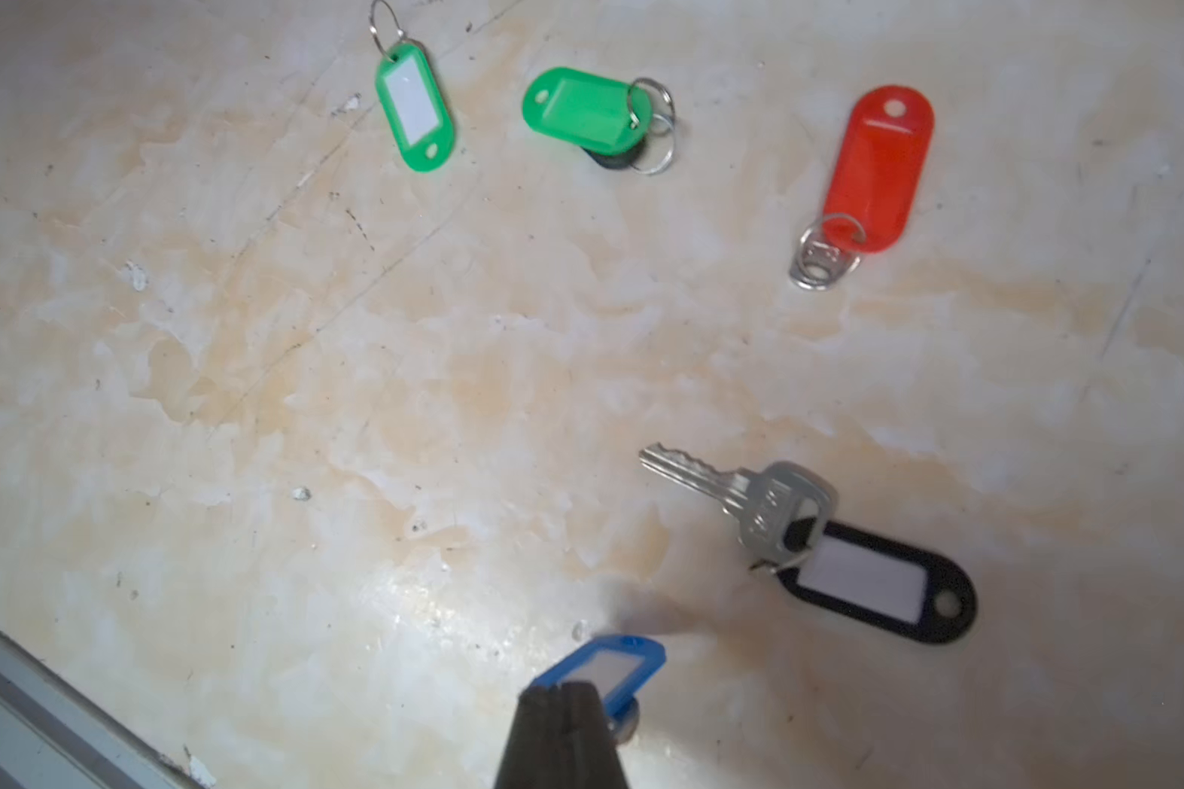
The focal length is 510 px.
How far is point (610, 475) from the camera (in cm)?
15.8
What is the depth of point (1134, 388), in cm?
12.7
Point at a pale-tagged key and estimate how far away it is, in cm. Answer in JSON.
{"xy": [767, 496], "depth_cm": 14.4}
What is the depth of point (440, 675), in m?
0.166
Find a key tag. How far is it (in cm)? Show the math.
Pixel: (410, 98)
Endpoints: (378, 94), (432, 73)
Span in pixels = √((432 - 378)² + (94 - 73)²) = 58 px
Real span ≈ 2.2 cm
Distance = focal length · real span / span in pixels = 510 · 2.2 / 58 = 19.3 cm
